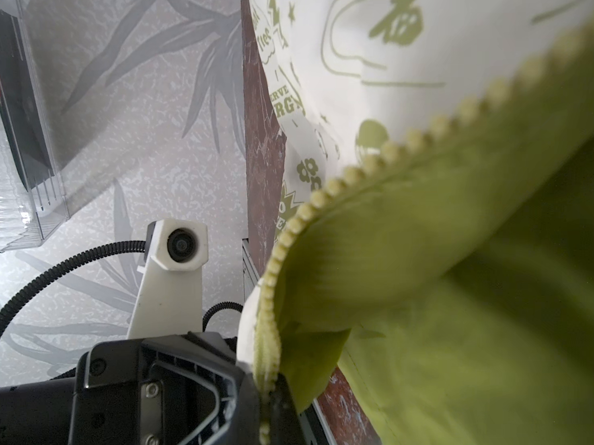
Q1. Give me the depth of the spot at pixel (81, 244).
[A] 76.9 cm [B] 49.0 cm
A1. B

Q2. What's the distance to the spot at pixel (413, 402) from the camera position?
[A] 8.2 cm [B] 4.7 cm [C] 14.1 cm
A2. C

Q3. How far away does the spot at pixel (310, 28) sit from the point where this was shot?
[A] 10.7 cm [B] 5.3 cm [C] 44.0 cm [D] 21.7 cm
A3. A

